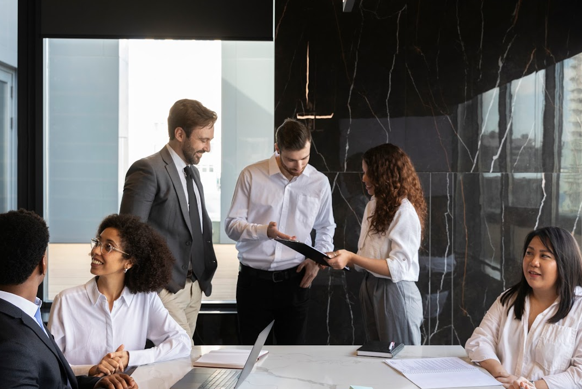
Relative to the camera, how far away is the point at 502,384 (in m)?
2.26

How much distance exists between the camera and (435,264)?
447 centimetres

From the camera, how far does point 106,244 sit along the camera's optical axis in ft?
8.55

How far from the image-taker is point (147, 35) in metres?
4.58

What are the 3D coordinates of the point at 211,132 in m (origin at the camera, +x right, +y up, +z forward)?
(-0.43, 0.33, 3.58)

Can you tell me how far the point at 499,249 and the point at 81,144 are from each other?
2.94m

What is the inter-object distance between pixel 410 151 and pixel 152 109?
1.80 meters

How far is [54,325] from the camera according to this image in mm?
2520

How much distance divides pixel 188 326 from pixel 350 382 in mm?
1615

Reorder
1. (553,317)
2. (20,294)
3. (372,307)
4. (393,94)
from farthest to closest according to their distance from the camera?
(393,94)
(372,307)
(553,317)
(20,294)

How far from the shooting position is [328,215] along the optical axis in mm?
3999

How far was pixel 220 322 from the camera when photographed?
14.7 feet

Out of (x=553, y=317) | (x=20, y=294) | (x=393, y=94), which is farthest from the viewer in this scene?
(x=393, y=94)

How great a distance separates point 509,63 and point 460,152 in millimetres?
672

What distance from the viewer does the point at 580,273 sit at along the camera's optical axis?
2.53 meters

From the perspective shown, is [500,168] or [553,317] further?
[500,168]

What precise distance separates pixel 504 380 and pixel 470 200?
2284 mm

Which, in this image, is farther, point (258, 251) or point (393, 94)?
point (393, 94)

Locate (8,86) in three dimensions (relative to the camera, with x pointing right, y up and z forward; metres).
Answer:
(-1.94, 0.74, 4.59)

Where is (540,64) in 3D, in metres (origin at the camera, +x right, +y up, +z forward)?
(1.66, 0.86, 4.50)

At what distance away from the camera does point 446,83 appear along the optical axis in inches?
176

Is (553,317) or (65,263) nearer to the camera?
(553,317)

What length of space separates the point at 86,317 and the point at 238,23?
8.62ft
